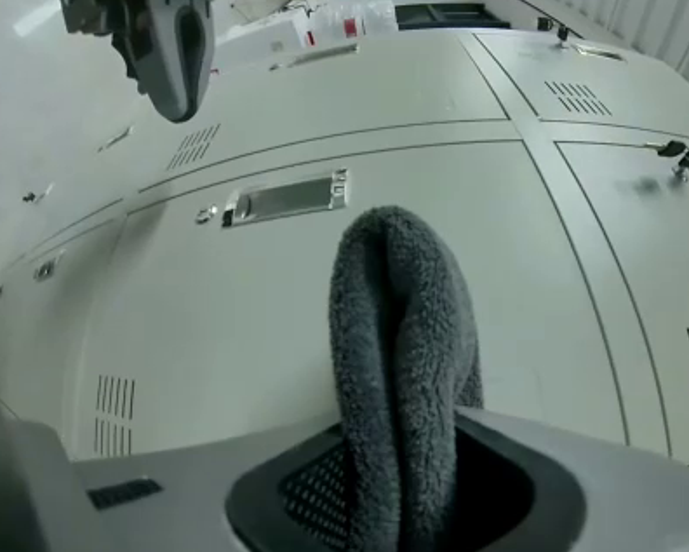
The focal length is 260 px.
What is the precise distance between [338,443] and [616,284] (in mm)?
176

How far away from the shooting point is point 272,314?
0.163 metres

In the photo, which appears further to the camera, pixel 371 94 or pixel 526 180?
pixel 371 94

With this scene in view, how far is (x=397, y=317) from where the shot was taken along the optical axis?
0.076 metres

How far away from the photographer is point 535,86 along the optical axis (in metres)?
0.200

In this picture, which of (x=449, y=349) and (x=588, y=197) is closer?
(x=449, y=349)

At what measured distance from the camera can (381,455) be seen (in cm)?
6.4

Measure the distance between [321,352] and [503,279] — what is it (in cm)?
11.2

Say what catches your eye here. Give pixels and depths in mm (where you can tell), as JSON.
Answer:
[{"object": "cloth", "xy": [397, 378], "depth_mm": 70}, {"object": "door", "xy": [425, 213]}]

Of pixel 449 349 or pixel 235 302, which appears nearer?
pixel 449 349

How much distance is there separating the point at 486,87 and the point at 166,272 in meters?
0.350

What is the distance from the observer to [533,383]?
104mm

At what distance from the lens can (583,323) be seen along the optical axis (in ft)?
0.347

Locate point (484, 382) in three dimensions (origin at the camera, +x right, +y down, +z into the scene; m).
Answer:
(0.068, 0.054, 0.113)

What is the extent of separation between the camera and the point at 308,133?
0.236 m

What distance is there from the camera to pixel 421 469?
6.0 cm

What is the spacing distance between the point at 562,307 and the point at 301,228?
17.4 cm

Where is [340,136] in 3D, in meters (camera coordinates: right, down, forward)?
(-0.008, -0.124, 0.222)
